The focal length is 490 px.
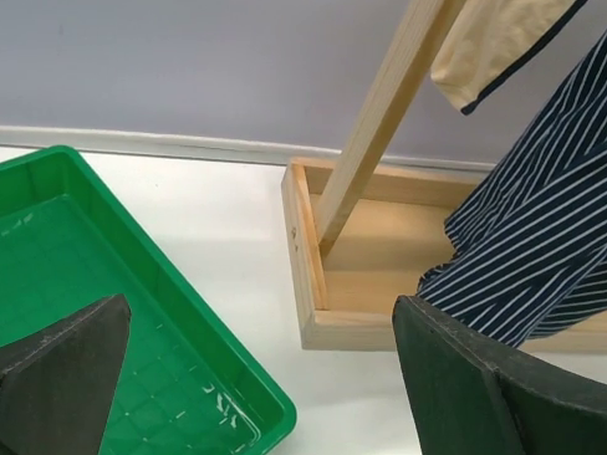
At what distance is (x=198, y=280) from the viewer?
1.670 feet

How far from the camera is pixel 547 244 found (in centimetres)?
27.2

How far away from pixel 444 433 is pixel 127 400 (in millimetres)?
360

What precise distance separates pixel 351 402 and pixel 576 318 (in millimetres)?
217

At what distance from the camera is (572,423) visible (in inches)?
2.43

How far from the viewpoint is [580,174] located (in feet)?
0.850

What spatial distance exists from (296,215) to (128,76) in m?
0.265

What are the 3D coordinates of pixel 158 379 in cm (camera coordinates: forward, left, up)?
(42.1, 12.9, -13.6)

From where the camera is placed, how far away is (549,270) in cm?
27.3

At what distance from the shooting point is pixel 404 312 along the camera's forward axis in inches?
5.60

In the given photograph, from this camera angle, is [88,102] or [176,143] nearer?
[88,102]

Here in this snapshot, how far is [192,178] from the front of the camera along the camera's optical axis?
23.80 inches

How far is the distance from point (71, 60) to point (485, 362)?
1.945ft

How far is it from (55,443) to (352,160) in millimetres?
376

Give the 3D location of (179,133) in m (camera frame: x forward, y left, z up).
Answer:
(0.657, 0.168, 0.127)

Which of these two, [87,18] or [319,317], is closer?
[319,317]

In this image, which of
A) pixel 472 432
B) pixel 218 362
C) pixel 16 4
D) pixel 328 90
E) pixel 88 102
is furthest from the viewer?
pixel 328 90

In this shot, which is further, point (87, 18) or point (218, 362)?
point (87, 18)

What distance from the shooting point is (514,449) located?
0.250 ft

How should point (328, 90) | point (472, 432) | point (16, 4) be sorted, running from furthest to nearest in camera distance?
point (328, 90) → point (16, 4) → point (472, 432)

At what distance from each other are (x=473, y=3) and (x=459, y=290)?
0.306 m

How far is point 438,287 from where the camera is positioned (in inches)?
13.19

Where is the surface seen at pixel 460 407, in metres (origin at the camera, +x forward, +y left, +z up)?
(0.099, -0.032, -0.037)
